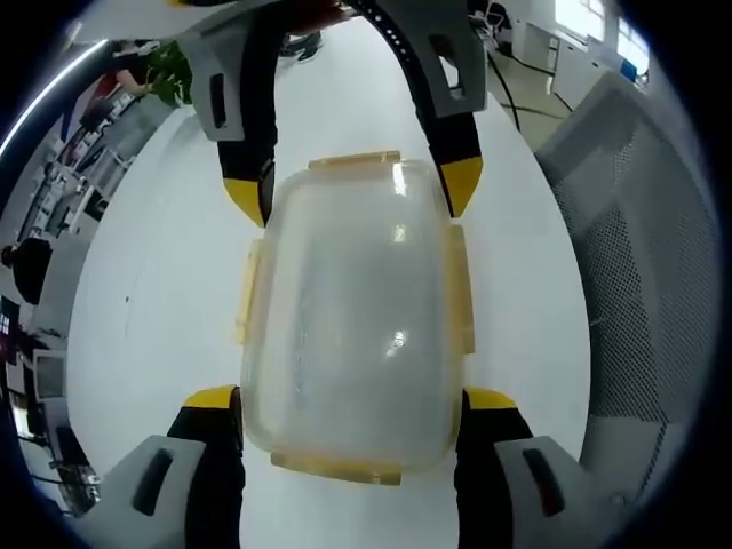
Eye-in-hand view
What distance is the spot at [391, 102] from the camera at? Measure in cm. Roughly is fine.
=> It's about 27 centimetres away.
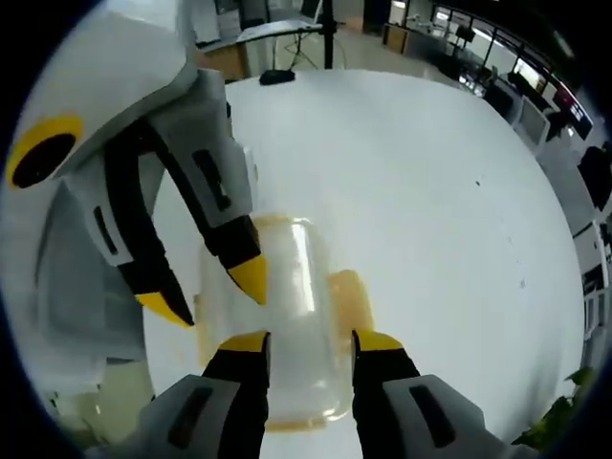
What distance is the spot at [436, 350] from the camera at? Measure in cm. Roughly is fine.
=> It's about 18 centimetres away.
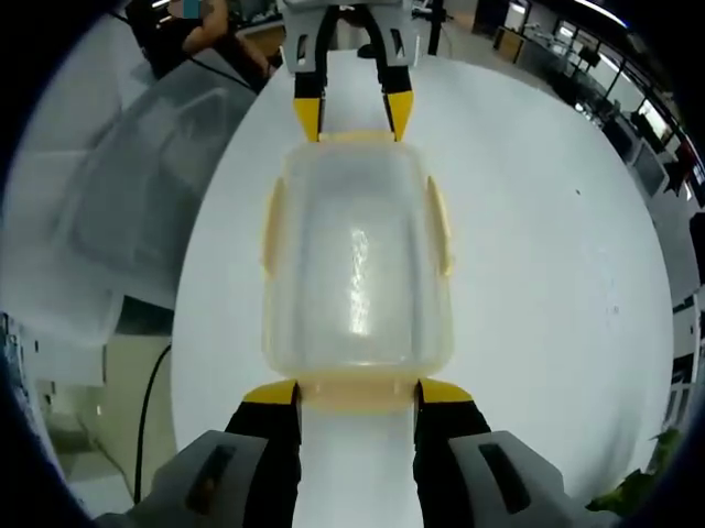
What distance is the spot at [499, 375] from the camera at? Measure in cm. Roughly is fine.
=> It's about 17 centimetres away.
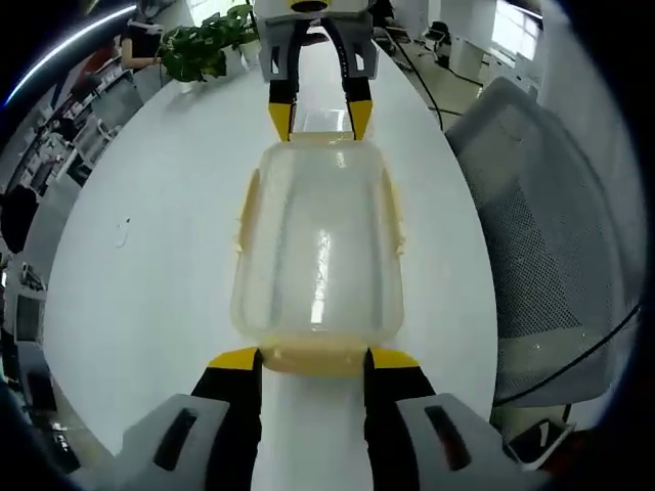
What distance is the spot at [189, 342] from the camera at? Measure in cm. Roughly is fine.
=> It's about 21 centimetres away.
